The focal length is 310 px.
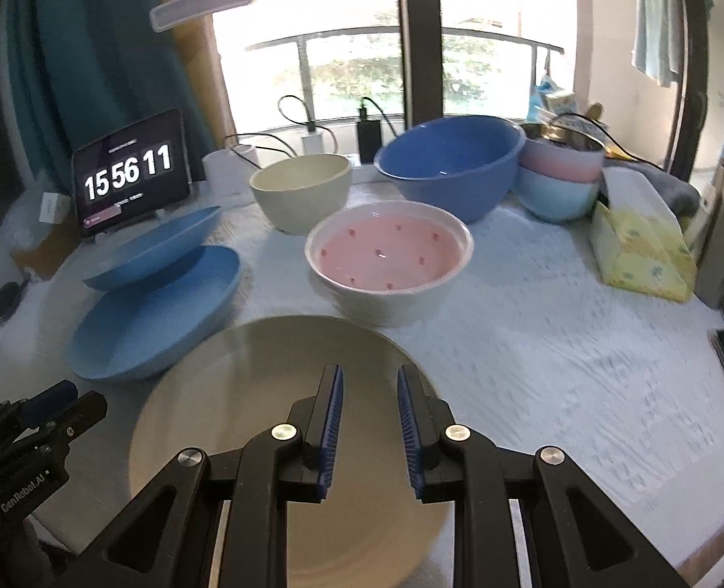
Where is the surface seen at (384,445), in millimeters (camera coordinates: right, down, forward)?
(13, 88, 165)

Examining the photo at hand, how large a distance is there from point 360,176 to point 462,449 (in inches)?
16.67

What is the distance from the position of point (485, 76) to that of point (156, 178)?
207.2 centimetres

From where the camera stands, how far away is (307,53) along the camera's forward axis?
1.465m

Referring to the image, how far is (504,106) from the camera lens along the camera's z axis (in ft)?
5.738

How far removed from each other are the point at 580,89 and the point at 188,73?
2268 millimetres

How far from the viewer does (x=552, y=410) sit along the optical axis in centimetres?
16.5

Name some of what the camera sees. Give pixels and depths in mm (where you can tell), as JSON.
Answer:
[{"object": "big blue bowl", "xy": [450, 161], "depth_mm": 362}, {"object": "beige plate", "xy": [246, 397], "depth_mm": 197}, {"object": "cream bowl", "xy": [300, 197], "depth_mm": 298}, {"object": "pink-lined bowl", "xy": [389, 263], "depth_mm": 277}, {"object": "tablet clock", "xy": [132, 174], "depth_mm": 402}, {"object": "yellow tissue pack", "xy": [639, 248]}]

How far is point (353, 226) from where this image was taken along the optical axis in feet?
0.874

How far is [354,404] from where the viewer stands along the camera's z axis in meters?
0.186

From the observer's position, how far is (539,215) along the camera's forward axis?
0.318m

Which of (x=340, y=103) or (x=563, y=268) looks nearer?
(x=563, y=268)

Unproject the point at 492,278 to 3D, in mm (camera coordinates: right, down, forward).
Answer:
(117, -14, 263)

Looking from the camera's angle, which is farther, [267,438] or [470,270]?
[470,270]

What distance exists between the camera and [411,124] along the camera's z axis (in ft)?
1.751

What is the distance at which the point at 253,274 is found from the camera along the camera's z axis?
301 mm

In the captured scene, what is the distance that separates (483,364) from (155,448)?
0.229 meters

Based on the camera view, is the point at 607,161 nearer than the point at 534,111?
Yes
